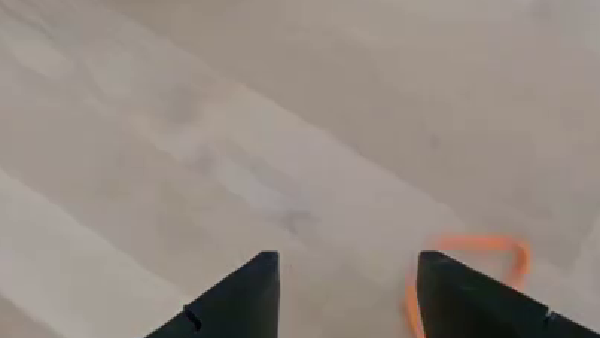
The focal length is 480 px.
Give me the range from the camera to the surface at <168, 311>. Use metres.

0.21 m

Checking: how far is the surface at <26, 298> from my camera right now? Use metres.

0.22 m

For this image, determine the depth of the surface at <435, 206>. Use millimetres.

214 mm

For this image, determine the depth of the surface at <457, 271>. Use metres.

0.09 m

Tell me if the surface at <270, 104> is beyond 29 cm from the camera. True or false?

false

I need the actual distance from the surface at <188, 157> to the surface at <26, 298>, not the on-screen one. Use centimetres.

10 cm

